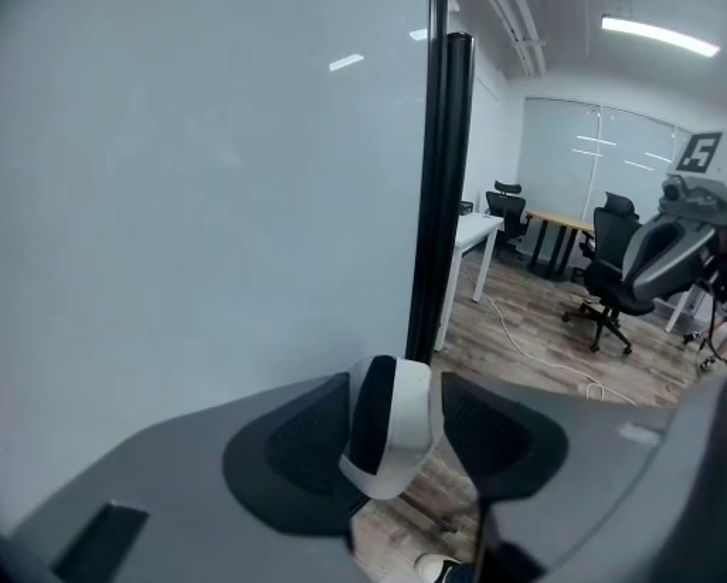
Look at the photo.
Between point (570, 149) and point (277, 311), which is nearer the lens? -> point (277, 311)
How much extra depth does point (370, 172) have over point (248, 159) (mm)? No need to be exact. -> 35 mm
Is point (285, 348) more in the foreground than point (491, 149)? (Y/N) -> Y
